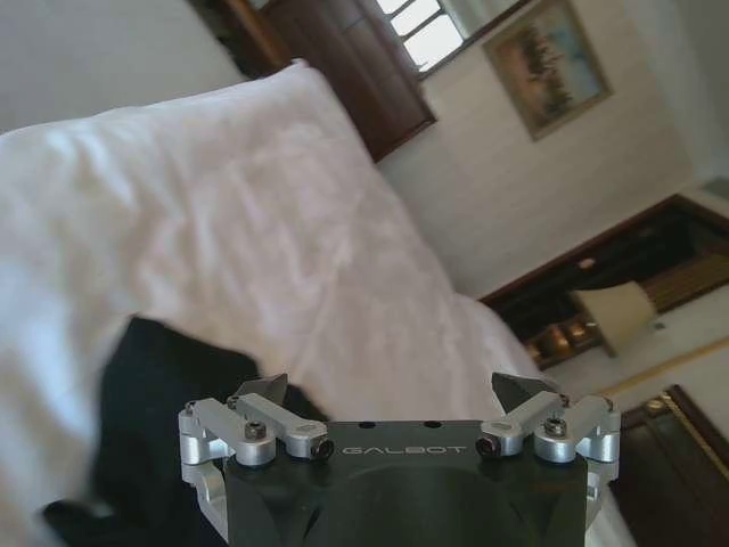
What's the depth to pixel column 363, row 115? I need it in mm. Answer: 2844
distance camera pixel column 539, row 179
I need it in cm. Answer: 341.6
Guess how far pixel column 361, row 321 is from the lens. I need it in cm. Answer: 67.0
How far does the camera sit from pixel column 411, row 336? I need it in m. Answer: 0.856
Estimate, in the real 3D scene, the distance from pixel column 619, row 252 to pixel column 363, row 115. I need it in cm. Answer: 224.0
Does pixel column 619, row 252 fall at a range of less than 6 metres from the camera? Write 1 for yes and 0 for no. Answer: 1
